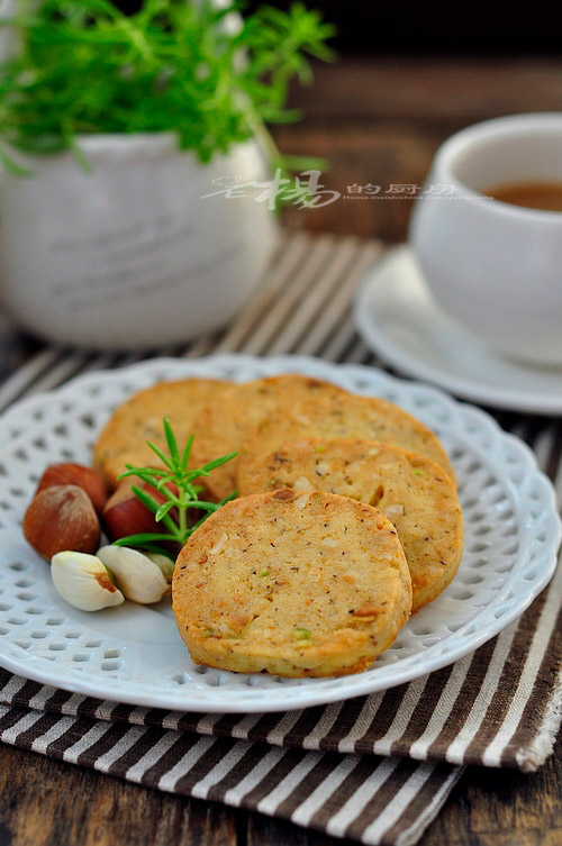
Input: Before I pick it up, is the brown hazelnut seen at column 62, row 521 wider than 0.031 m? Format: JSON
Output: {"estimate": false}
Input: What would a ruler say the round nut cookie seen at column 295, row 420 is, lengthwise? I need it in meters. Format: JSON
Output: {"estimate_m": 0.058}
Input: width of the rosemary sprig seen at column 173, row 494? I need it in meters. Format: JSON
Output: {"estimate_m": 0.029}
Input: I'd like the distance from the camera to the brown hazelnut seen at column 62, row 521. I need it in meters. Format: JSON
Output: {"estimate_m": 0.349}
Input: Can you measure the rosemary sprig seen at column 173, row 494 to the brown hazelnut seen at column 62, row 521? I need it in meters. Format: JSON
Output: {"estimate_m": 0.027}
